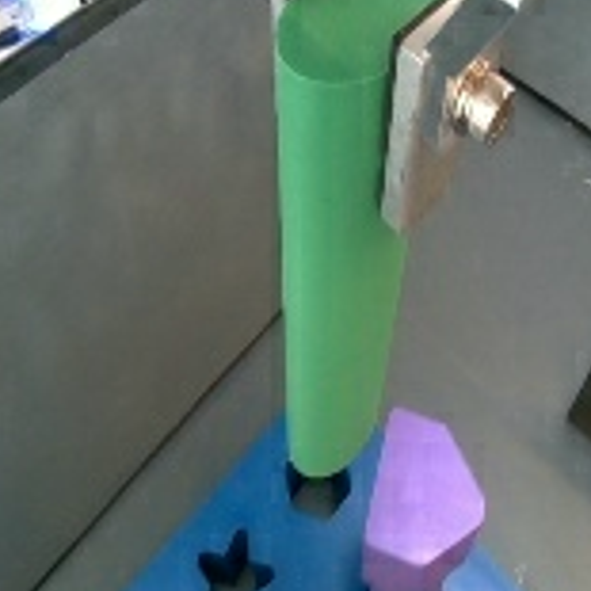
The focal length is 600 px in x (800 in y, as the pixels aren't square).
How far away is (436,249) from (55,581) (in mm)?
354

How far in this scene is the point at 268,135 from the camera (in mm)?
485

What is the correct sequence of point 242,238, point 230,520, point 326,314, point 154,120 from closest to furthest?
1. point 326,314
2. point 230,520
3. point 154,120
4. point 242,238

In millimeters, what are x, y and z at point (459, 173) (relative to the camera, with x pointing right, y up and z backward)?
(158, 88, -565)

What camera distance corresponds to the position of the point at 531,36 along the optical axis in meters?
0.600

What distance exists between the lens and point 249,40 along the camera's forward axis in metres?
0.473

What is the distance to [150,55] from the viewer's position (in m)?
0.435

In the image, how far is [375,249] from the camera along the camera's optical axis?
0.523 feet

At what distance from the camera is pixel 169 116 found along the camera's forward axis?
0.443 m

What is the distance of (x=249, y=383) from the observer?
473mm

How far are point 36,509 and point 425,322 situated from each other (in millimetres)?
306

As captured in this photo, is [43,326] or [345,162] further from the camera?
[43,326]

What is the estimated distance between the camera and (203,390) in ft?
1.524

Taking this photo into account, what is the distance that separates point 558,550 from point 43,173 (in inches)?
15.65

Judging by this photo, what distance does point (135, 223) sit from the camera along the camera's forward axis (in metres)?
0.432

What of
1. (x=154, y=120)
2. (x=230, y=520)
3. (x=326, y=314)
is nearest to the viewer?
(x=326, y=314)

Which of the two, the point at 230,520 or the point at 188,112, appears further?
the point at 188,112

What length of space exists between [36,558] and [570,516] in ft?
1.199

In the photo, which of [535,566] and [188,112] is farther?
[188,112]

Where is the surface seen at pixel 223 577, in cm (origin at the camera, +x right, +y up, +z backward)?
(-4.6, -13.5, -38.8)

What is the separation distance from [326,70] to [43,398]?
344 mm

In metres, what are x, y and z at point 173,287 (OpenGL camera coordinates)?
(-0.090, 0.005, -0.449)

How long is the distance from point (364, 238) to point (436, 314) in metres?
0.356
